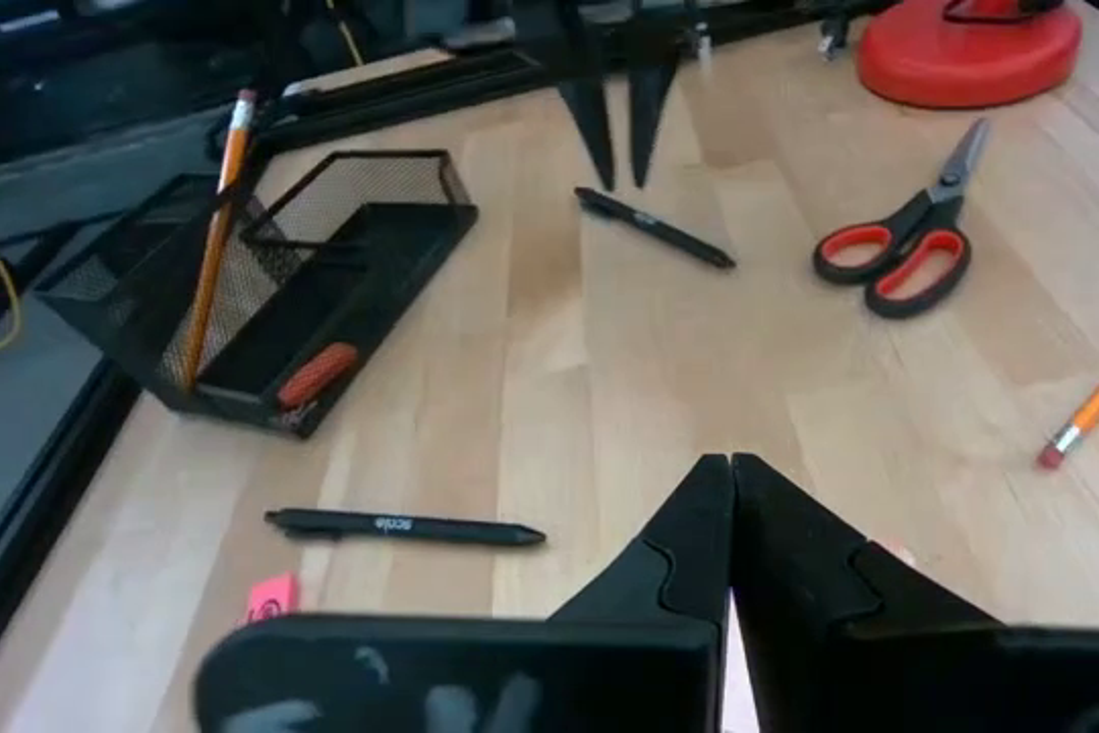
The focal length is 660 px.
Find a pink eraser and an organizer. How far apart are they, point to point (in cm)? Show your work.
Pink eraser: at (273, 593), depth ≈ 28.7 cm
Organizer: at (338, 253), depth ≈ 39.7 cm
Gap across the image ≈ 17.1 cm
Depth gap = 39.7 - 28.7 = 11.0 cm
Straight-line distance = sqrt(gap across the image^2 + depth gap^2) = sqrt(17.1^2 + 11.0^2) = 20.3 cm
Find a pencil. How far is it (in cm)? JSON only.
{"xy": [1087, 416], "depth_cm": 26.9}
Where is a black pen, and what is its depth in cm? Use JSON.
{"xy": [306, 522], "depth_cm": 30.9}
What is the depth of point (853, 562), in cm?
6.8
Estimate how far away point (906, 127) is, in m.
0.447
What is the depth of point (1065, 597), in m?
0.230
